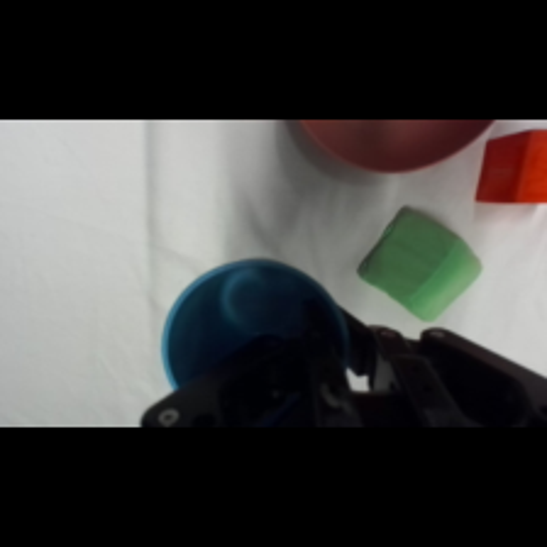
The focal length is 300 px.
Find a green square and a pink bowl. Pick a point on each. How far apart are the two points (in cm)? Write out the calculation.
Green square: pixel (423, 267), depth: about 27.6 cm
Pink bowl: pixel (374, 145), depth: about 27.4 cm
Difference in the image plane: about 12.3 cm
Depth difference = 27.6 - 27.4 = 0.2 cm
Straight-line distance = sqrt(difference in the image plane^2 + depth difference^2) = sqrt(12.3^2 + 0.2^2) = 12.3 cm
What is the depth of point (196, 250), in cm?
32.2
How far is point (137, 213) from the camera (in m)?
0.314
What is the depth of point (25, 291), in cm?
34.3
